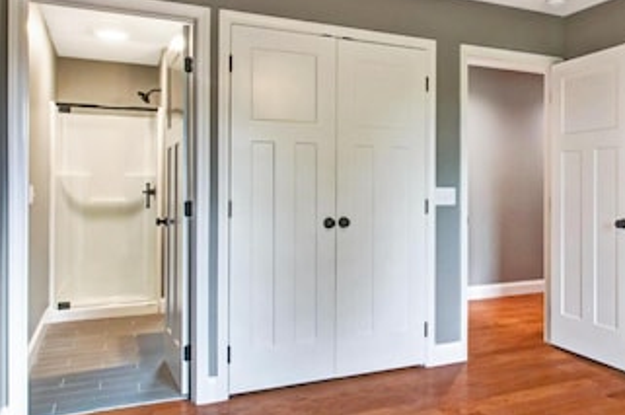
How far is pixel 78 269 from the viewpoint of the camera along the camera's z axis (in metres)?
5.89

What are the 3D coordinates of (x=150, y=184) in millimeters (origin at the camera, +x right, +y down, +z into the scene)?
(-1486, -235, 6015)

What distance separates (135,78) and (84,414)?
3.55 metres

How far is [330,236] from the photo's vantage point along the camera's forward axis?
3520mm

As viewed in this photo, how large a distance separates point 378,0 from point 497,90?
9.66 ft

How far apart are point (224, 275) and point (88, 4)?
1.53 metres

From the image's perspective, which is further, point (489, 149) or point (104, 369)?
point (489, 149)

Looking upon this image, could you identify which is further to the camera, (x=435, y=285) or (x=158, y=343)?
(x=158, y=343)

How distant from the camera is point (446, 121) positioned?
3.77 metres

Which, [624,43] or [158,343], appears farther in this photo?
[158,343]

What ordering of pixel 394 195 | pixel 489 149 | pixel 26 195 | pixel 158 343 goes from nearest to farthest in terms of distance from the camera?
pixel 26 195 → pixel 394 195 → pixel 158 343 → pixel 489 149

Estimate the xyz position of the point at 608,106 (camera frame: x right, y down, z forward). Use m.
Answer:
(1.88, -0.64, 3.42)

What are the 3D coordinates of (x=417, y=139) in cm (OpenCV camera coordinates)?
(69, -44, 368)

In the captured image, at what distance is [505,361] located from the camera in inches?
148

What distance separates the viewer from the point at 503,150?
6.12 metres

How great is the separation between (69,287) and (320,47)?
3612mm

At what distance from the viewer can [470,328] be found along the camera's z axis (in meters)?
4.75

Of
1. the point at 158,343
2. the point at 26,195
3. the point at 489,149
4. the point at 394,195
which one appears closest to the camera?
the point at 26,195

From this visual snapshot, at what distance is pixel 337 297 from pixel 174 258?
100cm

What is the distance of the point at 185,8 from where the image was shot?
324 centimetres

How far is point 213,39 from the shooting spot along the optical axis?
3298 mm

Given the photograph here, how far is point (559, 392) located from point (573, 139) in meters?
1.67

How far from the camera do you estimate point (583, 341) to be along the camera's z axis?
3711mm
